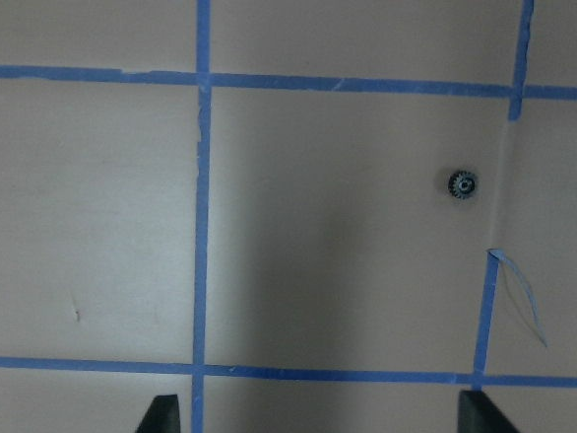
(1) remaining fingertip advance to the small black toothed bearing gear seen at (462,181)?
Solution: 19.8 cm
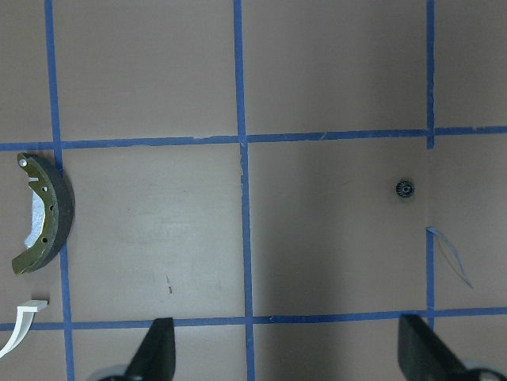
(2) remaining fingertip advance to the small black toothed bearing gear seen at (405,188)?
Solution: 32.4 cm
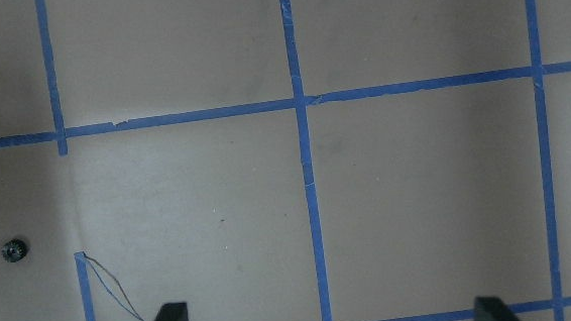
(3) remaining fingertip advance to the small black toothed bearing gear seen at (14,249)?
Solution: 31.3 cm
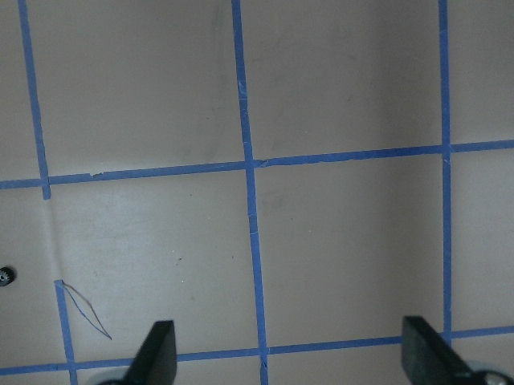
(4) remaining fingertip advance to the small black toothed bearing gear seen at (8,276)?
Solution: 28.8 cm
